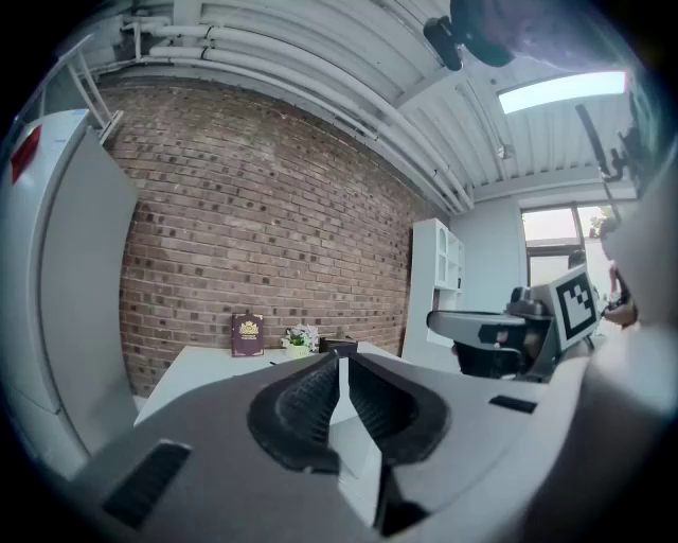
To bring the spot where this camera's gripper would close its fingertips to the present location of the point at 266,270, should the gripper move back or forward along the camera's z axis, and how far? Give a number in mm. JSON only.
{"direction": "forward", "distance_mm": 754}

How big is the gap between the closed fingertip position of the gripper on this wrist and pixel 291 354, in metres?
0.82

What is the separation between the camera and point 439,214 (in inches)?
82.05

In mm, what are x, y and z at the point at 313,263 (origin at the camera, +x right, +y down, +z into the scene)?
(-175, -51, 1021)

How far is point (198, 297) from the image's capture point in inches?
26.07

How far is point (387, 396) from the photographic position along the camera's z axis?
66mm

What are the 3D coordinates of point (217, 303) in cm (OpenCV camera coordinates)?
(-64.9, 17.2, 71.6)

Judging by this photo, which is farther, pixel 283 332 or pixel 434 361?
pixel 434 361

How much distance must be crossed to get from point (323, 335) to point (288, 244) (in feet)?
2.13

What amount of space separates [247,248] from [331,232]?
55.4 centimetres

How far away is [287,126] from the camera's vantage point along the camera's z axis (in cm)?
90.1

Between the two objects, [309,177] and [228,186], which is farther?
[309,177]

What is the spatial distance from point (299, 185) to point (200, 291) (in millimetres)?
867

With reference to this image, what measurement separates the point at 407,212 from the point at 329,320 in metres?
1.38

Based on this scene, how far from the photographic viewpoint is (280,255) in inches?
35.76

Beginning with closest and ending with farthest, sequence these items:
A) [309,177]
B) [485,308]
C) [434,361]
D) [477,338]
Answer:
[477,338] → [309,177] → [434,361] → [485,308]

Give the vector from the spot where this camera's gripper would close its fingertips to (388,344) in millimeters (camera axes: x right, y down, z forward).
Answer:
(451, 641, 1299)

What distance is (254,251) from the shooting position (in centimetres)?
82.9

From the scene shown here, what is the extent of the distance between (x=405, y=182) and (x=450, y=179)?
57.9 cm

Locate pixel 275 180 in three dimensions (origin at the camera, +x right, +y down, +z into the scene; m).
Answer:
(-0.402, -0.569, 0.882)

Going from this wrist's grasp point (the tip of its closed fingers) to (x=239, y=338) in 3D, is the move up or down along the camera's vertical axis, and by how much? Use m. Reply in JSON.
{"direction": "down", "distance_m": 0.286}

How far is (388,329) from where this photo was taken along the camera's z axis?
55.44 inches

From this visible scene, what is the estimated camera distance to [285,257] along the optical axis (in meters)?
0.92

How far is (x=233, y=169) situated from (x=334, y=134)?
0.90m

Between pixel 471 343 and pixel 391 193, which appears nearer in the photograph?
pixel 471 343

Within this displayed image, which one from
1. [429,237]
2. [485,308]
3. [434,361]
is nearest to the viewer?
[434,361]

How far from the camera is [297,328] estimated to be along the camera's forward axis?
2.748 feet
